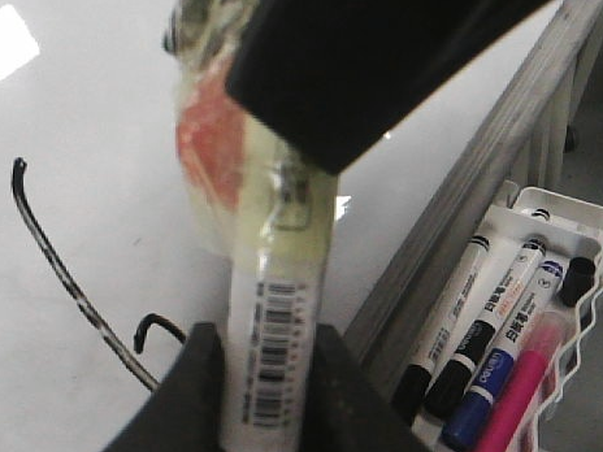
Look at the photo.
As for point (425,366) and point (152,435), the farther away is point (425,366).
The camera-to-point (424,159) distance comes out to 256 mm.
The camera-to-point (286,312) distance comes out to 97 mm.
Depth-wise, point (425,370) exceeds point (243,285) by 300 mm.
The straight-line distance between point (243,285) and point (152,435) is 27 mm.
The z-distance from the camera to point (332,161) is 91 mm.
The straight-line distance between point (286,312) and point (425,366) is 319 mm.
